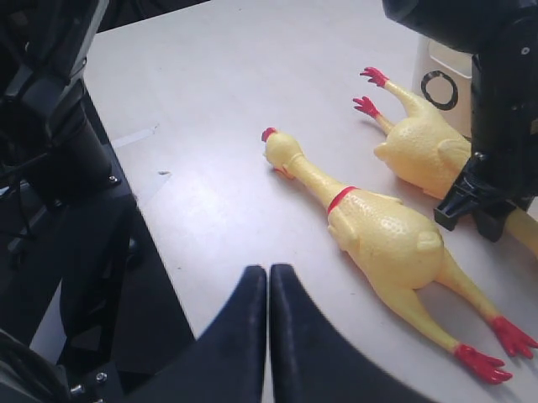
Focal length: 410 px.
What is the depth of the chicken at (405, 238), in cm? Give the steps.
Physical size: about 8.3 cm
Opposite edges: (365, 274), (428, 219)
Apparent size = sqrt((428 - 365)^2 + (274 - 219)^2) = 84 px
Distance = focal length * physical size / apparent size = 410 * 8.3 / 84 = 40.5 cm
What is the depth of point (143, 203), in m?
0.545
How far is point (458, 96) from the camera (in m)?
0.547
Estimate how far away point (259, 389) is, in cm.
6.6
